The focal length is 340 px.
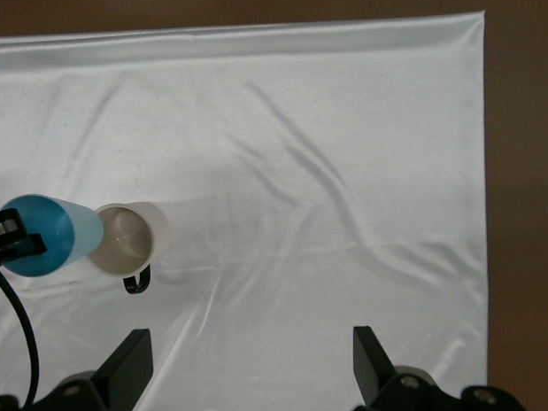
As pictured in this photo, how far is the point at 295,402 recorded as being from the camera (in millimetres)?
539

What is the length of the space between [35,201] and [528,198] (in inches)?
24.80

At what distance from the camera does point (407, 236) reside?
0.518 m

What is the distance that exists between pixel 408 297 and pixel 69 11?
65.2 cm

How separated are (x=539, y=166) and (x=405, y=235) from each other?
22.7cm

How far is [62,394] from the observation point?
0.100 m

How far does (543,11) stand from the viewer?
0.491 metres

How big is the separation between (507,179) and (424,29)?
0.255 metres

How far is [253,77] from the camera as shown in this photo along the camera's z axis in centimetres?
49.6

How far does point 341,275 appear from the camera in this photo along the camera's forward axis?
0.523m

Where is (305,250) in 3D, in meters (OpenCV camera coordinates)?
(0.048, 0.068, 0.519)

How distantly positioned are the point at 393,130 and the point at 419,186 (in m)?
0.092

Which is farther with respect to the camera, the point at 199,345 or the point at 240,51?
the point at 199,345

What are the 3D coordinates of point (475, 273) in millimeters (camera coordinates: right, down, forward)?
(312, 105, 522)

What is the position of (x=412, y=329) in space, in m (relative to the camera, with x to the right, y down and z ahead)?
(0.218, 0.195, 0.531)

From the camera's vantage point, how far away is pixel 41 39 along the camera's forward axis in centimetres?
48.9

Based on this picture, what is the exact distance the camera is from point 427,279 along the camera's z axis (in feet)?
1.719

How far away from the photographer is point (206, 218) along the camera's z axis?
513 millimetres

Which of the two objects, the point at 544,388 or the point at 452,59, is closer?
the point at 452,59

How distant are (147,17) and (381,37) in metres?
0.336
